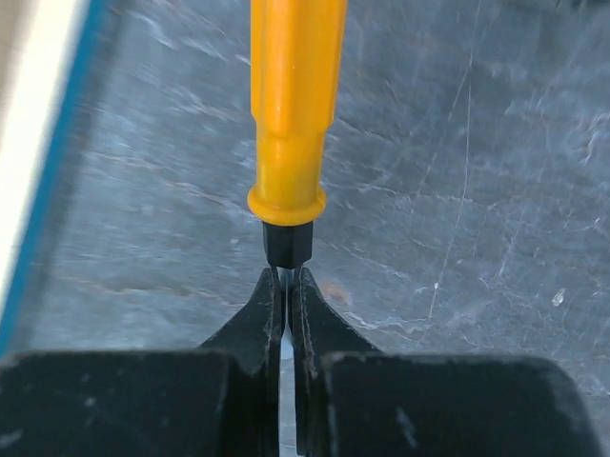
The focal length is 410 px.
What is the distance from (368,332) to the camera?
216 millimetres

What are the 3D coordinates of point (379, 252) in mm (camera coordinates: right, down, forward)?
(36, 12, 200)

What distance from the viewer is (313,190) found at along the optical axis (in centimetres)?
10.2

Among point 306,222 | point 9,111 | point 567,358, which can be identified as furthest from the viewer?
point 567,358

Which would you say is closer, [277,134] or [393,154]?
[277,134]

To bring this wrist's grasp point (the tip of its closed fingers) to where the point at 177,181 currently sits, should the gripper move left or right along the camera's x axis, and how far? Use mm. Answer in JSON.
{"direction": "left", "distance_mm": 48}

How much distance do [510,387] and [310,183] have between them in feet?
0.236

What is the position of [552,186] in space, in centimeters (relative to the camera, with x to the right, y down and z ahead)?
(11.7, -2.0, 19.7)

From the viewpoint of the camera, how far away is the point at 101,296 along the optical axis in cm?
19.0

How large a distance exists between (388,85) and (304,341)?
0.411ft

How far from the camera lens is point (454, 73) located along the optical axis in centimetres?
17.2

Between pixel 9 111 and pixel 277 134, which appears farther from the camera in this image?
pixel 9 111

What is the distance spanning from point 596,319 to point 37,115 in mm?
289

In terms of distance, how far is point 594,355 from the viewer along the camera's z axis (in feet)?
0.800

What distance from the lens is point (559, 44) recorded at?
6.81 inches

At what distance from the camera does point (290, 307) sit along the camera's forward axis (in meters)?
0.107

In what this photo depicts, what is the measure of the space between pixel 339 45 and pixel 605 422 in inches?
12.15

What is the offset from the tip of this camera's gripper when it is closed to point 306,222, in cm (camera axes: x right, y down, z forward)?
(0.6, -1.9, -4.3)

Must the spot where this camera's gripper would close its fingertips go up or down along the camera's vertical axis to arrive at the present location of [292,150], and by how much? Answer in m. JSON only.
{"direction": "up", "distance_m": 0.034}

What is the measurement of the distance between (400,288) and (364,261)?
2.6 cm

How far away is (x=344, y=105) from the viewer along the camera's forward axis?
171 millimetres

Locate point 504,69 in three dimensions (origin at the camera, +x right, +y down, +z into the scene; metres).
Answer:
(0.083, -0.066, 0.174)

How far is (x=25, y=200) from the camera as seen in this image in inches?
6.35

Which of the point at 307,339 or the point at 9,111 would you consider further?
the point at 9,111

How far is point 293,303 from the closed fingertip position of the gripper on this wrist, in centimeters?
4.2

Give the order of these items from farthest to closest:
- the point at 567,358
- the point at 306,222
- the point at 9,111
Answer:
the point at 567,358, the point at 9,111, the point at 306,222
